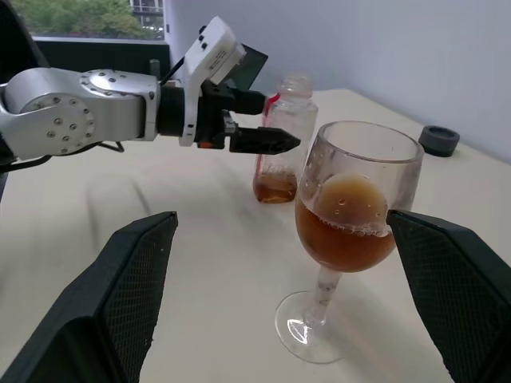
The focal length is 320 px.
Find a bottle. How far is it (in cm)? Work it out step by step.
Position in the image: (291, 111)
Edges: (272, 203), (298, 73)
Apparent size = √((298 - 272)² + (203 - 73)²) = 133 px
Physical size ≈ 15.4 cm
Depth = focal length × physical size / apparent size = 320 × 15.4 / 133 = 37.1 cm
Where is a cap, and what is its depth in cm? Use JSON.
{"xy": [439, 141], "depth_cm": 55.2}
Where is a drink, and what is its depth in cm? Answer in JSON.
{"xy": [343, 234], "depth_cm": 18.1}
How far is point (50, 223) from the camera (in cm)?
32.8
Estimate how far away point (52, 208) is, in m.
0.346
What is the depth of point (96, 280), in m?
0.062
